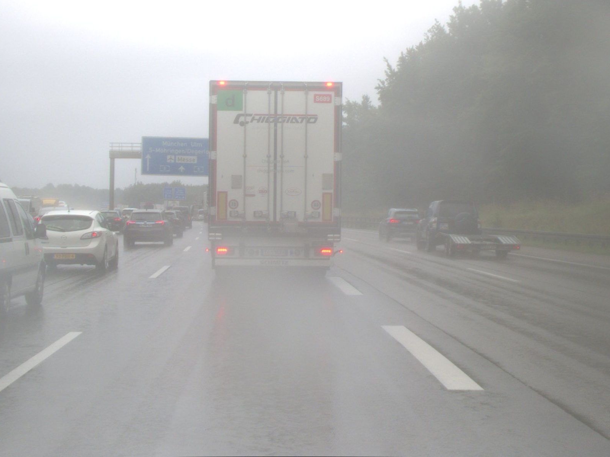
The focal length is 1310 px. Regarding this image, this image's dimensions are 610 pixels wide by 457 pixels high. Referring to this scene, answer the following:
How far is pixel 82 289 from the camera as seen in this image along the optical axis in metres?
29.5

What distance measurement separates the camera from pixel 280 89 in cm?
2508

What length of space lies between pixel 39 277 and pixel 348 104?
10259mm

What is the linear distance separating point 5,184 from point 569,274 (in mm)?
25910

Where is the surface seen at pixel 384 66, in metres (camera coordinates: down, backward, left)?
(-3.09, -25.07, -1.52)

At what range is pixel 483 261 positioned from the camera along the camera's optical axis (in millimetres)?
39754

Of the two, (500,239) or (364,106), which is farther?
(500,239)

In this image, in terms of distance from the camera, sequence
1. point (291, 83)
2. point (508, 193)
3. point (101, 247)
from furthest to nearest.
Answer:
point (508, 193) > point (101, 247) > point (291, 83)

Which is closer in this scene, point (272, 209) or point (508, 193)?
point (272, 209)

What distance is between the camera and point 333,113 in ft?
83.0

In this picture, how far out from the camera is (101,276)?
29532 mm

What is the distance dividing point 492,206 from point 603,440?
31658 mm

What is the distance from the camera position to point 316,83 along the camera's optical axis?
25250 mm

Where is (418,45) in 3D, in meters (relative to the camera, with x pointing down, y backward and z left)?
(-3.49, -25.14, -2.17)

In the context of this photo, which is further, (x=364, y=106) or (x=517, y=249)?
(x=517, y=249)

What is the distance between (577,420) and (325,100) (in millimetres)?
16390

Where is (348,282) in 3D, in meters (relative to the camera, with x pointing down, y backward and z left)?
(1.04, -25.33, -0.84)

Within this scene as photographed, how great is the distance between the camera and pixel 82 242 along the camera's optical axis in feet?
96.9

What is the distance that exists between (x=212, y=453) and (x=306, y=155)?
600cm

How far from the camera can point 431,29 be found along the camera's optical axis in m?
25.1

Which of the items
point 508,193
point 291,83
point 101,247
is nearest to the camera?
point 291,83

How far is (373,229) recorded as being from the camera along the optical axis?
2528cm

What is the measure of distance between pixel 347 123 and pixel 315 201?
5.34ft
